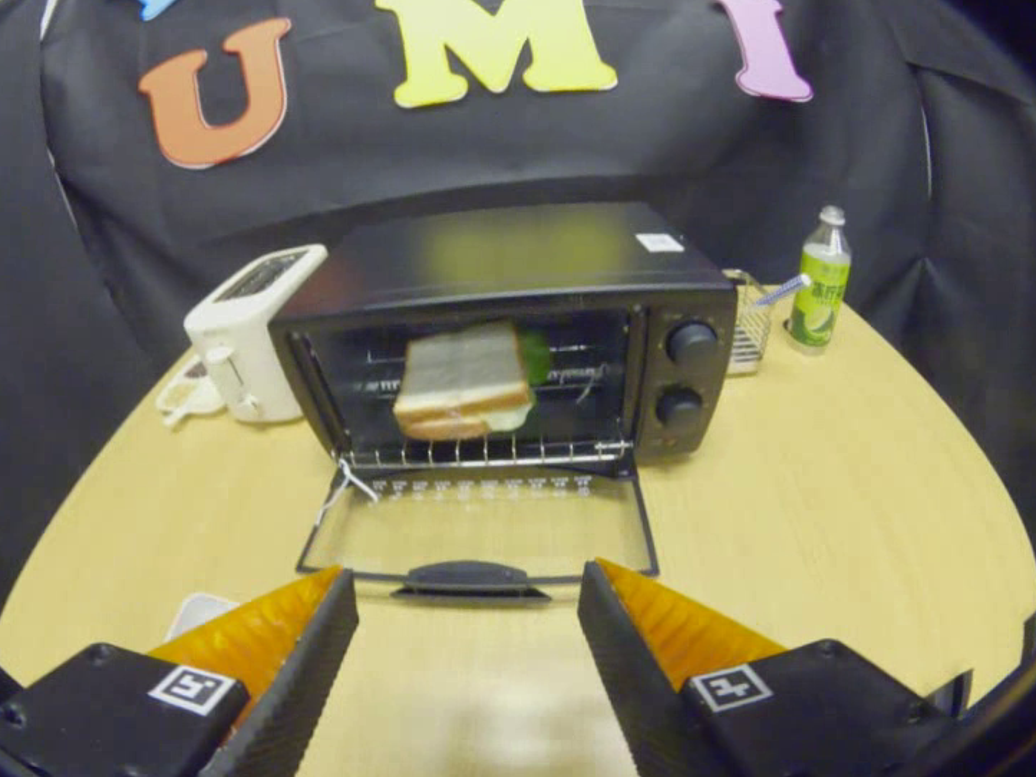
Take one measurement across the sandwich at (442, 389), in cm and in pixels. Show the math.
Actual size ≈ 9.6 cm
Endpoints: (396, 399), (527, 371)
Apparent size = √((527 − 396)² + (399 − 371)²) = 134 px
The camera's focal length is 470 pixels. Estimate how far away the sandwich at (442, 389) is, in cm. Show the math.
Distance = focal length × actual size ÷ apparent size = 470 × 9.6 ÷ 134 = 33.7 cm
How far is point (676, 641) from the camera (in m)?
0.092
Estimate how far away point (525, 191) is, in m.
0.624
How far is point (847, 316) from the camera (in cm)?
51.4
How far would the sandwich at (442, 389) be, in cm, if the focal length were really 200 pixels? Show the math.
Distance = focal length × actual size ÷ apparent size = 200 × 9.6 ÷ 134 = 14.3 cm
